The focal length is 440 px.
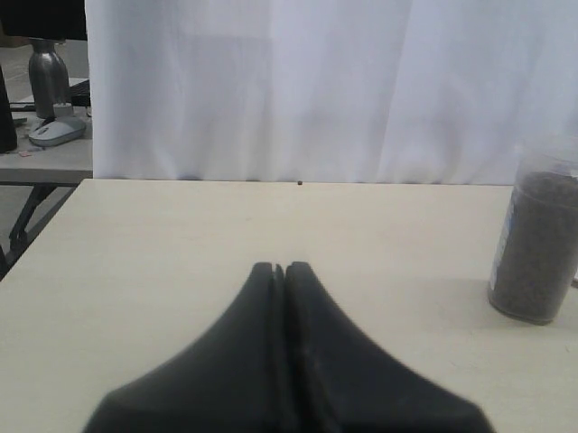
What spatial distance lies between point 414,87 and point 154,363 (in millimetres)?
492

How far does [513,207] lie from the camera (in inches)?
16.13

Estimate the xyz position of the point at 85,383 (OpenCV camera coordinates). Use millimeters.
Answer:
(-154, 143, 342)

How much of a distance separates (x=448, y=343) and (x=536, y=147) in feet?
0.62

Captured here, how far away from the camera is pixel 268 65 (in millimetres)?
609

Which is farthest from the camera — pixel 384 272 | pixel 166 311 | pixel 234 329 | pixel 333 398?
pixel 384 272

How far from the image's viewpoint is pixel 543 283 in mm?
406

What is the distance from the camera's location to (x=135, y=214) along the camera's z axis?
1.901 feet

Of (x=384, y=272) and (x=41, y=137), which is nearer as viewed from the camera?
(x=384, y=272)

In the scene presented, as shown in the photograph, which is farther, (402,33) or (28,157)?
(28,157)

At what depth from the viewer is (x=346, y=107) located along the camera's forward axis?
643 mm

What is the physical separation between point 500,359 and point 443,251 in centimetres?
16.7

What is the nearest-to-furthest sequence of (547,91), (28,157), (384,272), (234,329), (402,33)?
1. (234,329)
2. (384,272)
3. (402,33)
4. (547,91)
5. (28,157)

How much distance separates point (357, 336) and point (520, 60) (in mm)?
670

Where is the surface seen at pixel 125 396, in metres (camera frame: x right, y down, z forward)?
(-0.020, 0.024, 0.054)

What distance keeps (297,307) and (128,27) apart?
1.907ft

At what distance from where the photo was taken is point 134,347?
376 mm

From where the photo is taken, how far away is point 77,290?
17.32 inches

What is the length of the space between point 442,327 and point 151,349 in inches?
10.30

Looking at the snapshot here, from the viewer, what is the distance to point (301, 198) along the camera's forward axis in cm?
64.5

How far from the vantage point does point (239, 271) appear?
1.574 ft

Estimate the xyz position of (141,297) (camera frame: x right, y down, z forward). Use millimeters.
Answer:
(-142, 98, 435)

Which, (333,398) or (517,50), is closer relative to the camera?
(333,398)
